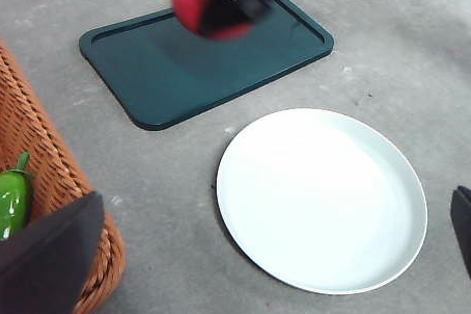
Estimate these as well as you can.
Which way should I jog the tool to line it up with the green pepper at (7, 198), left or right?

left

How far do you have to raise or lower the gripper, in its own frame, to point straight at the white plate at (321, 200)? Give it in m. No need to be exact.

down: 0.17

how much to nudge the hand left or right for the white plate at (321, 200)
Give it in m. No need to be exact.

right: 0.04

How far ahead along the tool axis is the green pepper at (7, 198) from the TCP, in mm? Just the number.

187

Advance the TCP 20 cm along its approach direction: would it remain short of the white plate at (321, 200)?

yes

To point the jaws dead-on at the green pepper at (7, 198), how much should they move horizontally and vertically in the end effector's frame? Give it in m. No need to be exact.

left: 0.20, then down: 0.12

